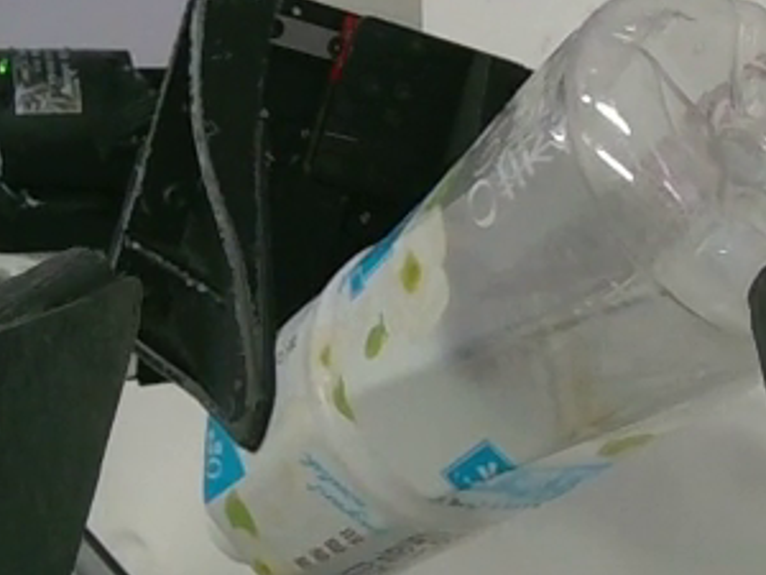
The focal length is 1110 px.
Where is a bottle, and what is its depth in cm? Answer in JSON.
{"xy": [527, 333], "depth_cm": 17.6}
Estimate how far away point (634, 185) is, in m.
0.161
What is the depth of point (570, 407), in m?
0.179
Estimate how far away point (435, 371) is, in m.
0.189
